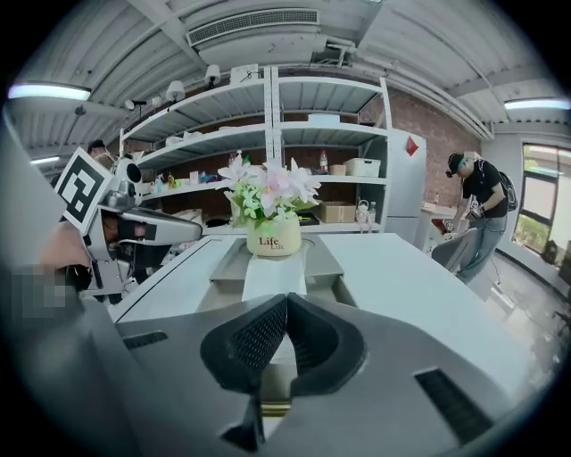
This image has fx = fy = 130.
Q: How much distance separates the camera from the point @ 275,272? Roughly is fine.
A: approximately 0.15m
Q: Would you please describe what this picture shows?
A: A wide-angle view from a gripper shows a pot of flowers on a white table, with metal shelves behind it, robotic equipment on the left and a person standing on the right.
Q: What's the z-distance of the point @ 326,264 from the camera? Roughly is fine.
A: approximately 0.24m
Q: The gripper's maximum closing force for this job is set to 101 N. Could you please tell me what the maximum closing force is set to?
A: The maximum closing force is set to 101 N.
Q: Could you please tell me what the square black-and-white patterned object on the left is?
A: It is a square marker board with a black-and-white pattern, like a fiducial tag.
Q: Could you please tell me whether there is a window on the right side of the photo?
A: Yes, there is a window on the right side.
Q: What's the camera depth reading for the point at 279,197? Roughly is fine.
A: approximately 0.20m
